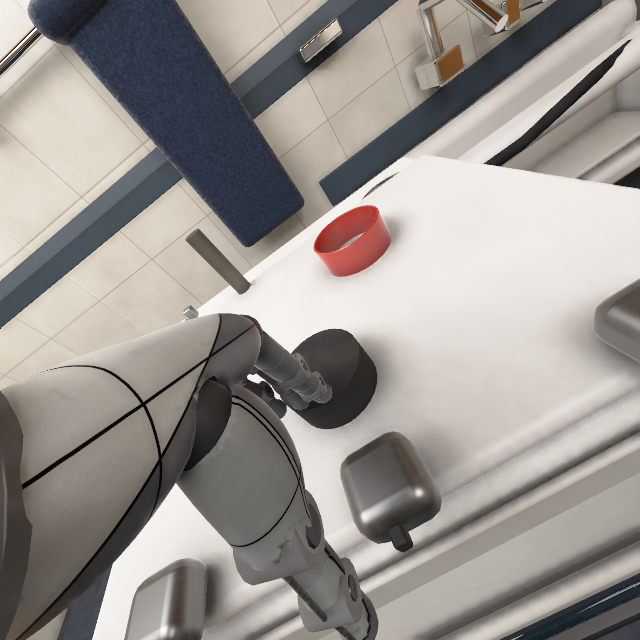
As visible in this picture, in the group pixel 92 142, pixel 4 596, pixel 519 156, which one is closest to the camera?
pixel 4 596

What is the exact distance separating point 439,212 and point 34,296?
5.123ft

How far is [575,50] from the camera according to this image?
42.31 inches

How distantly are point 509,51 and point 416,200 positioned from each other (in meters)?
1.26

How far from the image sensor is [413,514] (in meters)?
0.16

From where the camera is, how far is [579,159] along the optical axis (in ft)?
3.80

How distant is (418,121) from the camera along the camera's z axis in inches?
47.65

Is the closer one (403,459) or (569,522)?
(403,459)

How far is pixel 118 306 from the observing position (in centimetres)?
133.4

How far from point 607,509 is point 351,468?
255 mm

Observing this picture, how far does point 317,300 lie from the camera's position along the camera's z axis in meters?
0.40

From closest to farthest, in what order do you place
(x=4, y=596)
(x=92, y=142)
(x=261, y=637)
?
(x=4, y=596) < (x=261, y=637) < (x=92, y=142)

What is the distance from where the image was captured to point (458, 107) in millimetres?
1218

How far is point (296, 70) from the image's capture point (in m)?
1.04

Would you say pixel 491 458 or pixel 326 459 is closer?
pixel 491 458

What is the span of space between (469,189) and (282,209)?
0.89 m

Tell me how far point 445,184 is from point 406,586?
0.44 metres

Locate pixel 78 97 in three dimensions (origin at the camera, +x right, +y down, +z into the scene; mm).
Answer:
(-763, -703, 952)

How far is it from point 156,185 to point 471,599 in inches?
53.96

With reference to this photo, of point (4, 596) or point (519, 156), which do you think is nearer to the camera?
point (4, 596)

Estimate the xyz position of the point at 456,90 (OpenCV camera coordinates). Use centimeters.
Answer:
(53.6, -90.1, 118.3)

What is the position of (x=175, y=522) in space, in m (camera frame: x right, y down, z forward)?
(-0.136, 0.190, 0.283)

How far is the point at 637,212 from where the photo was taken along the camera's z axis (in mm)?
234
